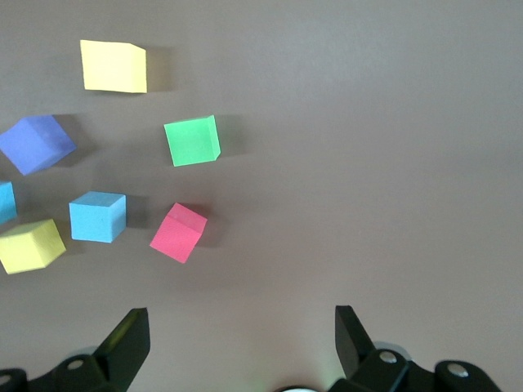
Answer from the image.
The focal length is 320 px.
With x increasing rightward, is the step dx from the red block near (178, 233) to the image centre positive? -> Yes
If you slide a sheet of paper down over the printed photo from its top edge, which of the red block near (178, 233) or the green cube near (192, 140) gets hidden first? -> The green cube
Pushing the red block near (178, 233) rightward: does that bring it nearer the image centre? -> Yes
